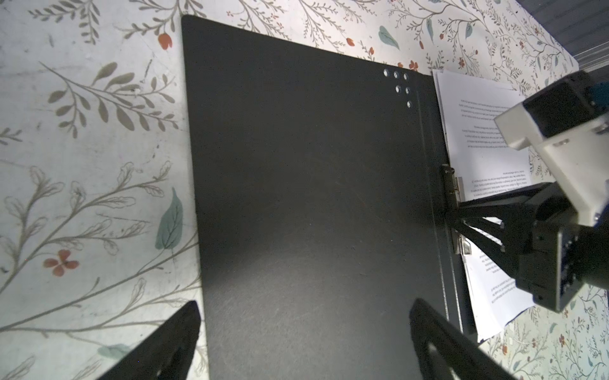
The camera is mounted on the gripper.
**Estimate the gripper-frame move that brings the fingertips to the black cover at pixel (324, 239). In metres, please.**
0.018 m to the right, 0.026 m down, 0.079 m forward

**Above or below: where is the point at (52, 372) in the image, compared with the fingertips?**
below

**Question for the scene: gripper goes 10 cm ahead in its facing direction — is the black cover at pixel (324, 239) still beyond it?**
no

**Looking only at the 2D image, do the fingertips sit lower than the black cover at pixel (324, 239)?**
yes

